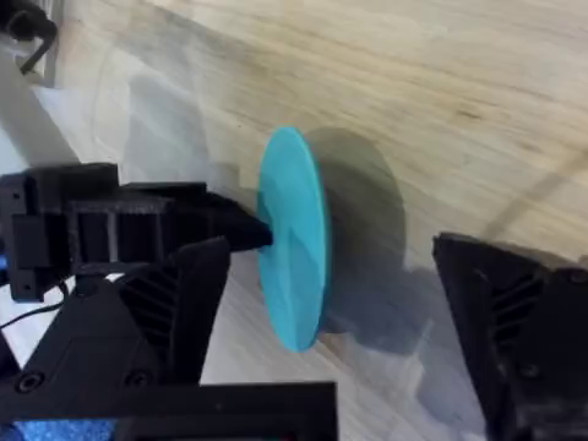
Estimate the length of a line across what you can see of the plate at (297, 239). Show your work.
Actual span ≈ 11.0 cm
Opposite edges: (291, 127), (296, 351)
Span in the image = √((296 − 291)² + (351 − 127)²) = 224 px
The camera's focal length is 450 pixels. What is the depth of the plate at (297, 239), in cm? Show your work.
Distance from the camera = focal length × actual span / span in the image = 450 × 11.0 / 224 = 22.1 cm
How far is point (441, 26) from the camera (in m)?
0.205
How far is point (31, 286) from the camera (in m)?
0.218
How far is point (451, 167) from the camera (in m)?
0.205
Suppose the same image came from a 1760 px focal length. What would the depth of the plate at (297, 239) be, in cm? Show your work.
Distance from the camera = focal length × actual span / span in the image = 1760 × 11.0 / 224 = 86.4 cm
